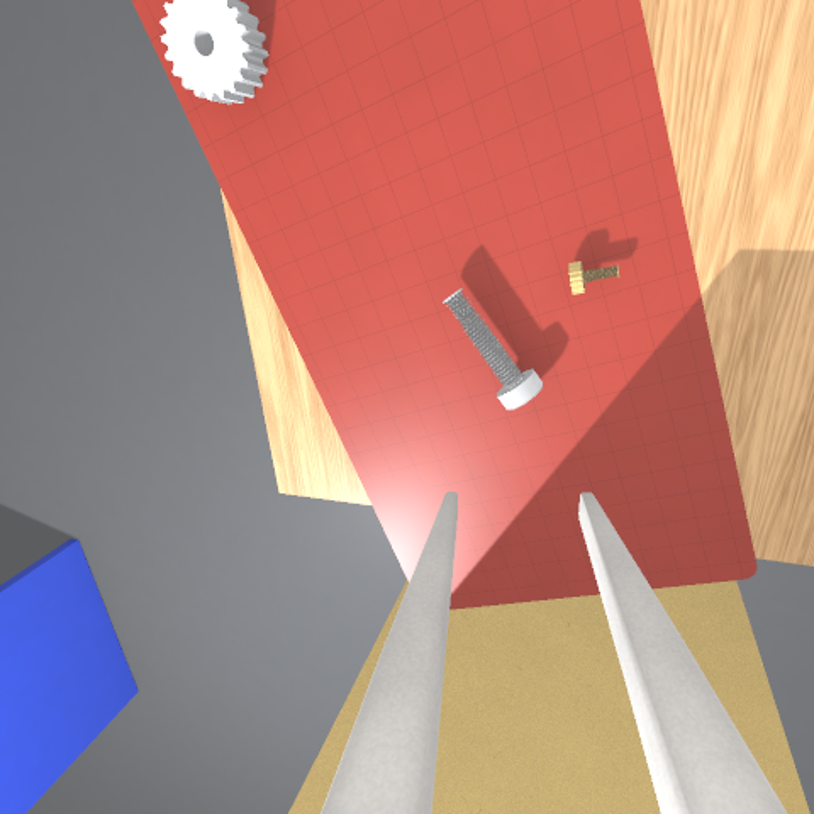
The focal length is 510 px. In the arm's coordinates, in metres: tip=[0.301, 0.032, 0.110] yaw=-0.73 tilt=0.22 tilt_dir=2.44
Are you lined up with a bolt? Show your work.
Bolt: pixel (587, 275)
Going straight down, the gripper lands at: (567, 331)
Offset right in the image ≈ 0.010 m
Offset up in the image ≈ 0.038 m
Image right, in the arm's axes = (cos(yaw), sin(yaw)) = (cos(-0.73), sin(-0.73)) = (0.745, -0.667)
Image up, in the arm's axes = (-sin(yaw), cos(yaw)) = (0.667, 0.745)
Move = offset right × image right + offset up × image up = 0.010 × (0.745, -0.667) + 0.038 × (0.667, 0.745) = (0.033, 0.022) m
New position = tip + move = (0.301, 0.032) + (0.033, 0.022) = (0.334, 0.054) m
Distance to move = √(0.033² + 0.022²) = 0.040 m
Lined up (within 0.02 m)? 0.040 ≥ 0.02, so no
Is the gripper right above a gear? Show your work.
Gear: pixel (229, 56)
Going straight down, the gripper lands at: (567, 331)
Offset right in the image ≈ -0.204 m
Offset up in the image ≈ 0.158 m
Image right, in the arm's axes = (cos(yaw), sin(yaw)) = (cos(-0.73), sin(-0.73)) = (0.745, -0.667)
Image up, in the arm's axes = (-sin(yaw), cos(yaw)) = (0.667, 0.745)
Move = offset right × image right + offset up × image up = -0.204 × (0.745, -0.667) + 0.158 × (0.667, 0.745) = (-0.047, 0.254) m
New position = tip + move = (0.301, 0.032) + (-0.047, 0.254) = (0.254, 0.286) m
Distance to move = √((-0.047)² + 0.254²) = 0.258 m
Lined up (within 0.02 m)? 0.258 ≥ 0.02, so no
